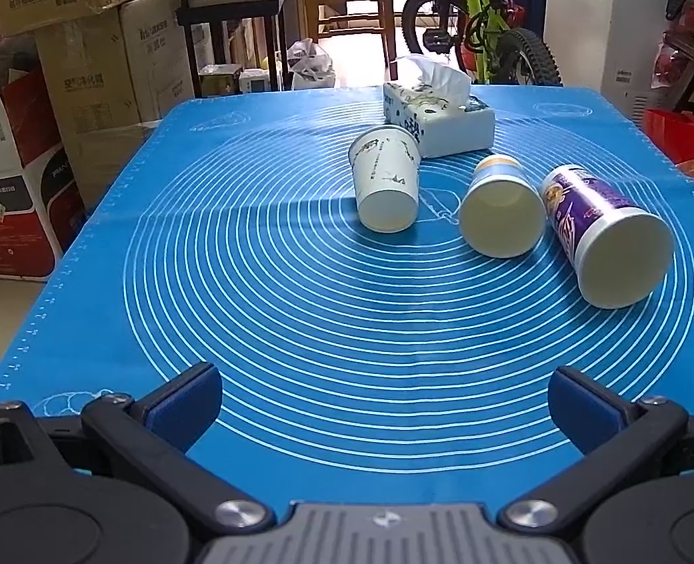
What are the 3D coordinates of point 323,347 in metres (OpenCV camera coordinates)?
(-0.017, 0.044, 0.340)

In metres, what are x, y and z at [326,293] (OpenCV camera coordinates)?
(-0.016, 0.009, 0.381)

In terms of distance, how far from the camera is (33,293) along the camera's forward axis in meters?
1.12

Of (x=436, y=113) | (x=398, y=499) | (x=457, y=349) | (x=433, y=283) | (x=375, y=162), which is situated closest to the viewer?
(x=398, y=499)

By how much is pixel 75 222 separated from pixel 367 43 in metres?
1.74

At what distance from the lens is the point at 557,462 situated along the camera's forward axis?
0.836ft

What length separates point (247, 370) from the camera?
12.90 inches

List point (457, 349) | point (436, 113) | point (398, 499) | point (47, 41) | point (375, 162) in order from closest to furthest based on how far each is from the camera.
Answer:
point (398, 499)
point (457, 349)
point (375, 162)
point (436, 113)
point (47, 41)

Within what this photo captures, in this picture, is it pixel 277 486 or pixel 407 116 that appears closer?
pixel 277 486

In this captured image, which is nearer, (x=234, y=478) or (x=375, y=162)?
(x=234, y=478)

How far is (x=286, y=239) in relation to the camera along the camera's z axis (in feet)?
1.44

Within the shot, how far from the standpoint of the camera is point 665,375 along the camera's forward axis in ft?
0.94

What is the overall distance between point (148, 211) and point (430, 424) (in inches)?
14.47

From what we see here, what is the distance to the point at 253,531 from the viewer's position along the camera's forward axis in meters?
0.06

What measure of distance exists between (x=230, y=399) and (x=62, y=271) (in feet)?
0.81

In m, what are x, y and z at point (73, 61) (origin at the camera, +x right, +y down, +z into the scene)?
(-0.563, -0.429, 0.825)

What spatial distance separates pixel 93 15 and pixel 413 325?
781 millimetres

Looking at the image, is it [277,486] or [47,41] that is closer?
[277,486]

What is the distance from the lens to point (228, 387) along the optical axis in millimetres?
318

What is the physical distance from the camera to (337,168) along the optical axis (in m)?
0.53

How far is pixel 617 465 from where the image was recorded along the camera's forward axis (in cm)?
6.8

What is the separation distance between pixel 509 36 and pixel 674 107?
0.57 metres

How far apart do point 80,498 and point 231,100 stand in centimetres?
74.8
